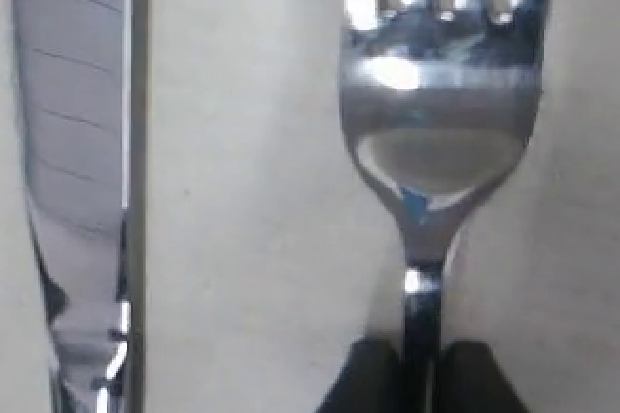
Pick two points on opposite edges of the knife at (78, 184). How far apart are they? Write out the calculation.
True span: about 1.6 cm
Opposite edges: (25, 184), (141, 186)
Apparent span = sqrt((141 - 25)^2 + (186 - 184)^2) = 116 px
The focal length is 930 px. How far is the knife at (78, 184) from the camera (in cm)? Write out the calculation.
Depth = focal length * true span / apparent span = 930 * 1.6 / 116 = 12.8 cm
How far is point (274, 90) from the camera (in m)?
0.121
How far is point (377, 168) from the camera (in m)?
0.111
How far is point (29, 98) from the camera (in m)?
0.126
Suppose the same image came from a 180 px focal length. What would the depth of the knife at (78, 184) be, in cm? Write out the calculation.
Depth = focal length * true span / apparent span = 180 * 1.6 / 116 = 2.5 cm
